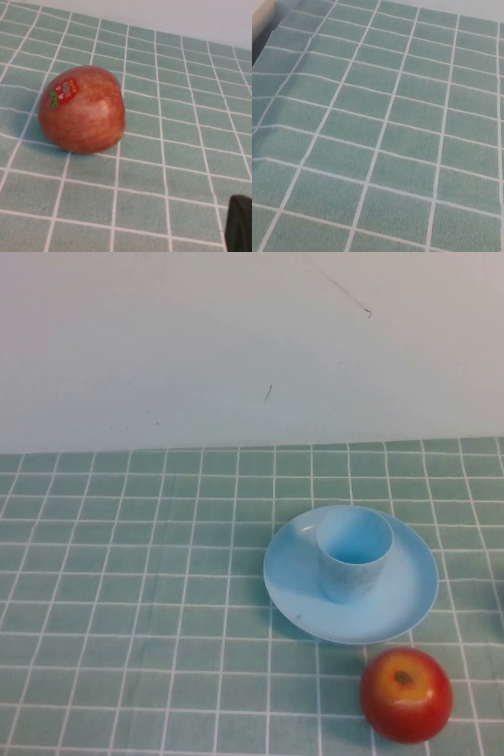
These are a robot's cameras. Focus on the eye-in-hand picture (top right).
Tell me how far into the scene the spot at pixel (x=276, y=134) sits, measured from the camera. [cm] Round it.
Approx. 42 cm

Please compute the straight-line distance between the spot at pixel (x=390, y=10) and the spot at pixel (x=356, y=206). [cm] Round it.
Approx. 38 cm

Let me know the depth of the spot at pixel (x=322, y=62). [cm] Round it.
Approx. 54 cm

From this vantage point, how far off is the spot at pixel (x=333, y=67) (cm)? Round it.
Approx. 53 cm

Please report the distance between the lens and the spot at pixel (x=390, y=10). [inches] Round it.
Approx. 26 in

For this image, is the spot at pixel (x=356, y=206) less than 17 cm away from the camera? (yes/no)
No

